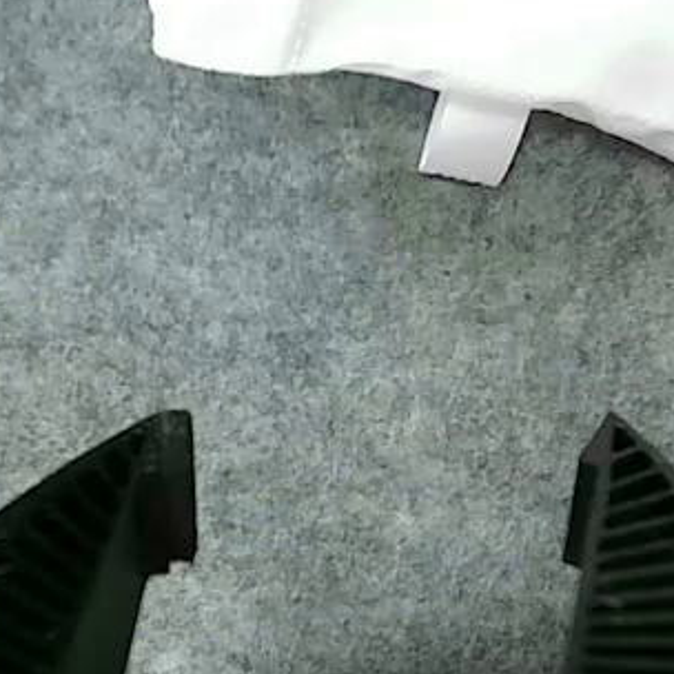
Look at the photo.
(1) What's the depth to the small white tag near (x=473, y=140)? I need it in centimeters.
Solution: 17.0 centimeters
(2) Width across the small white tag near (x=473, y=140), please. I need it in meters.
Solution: 0.015 meters
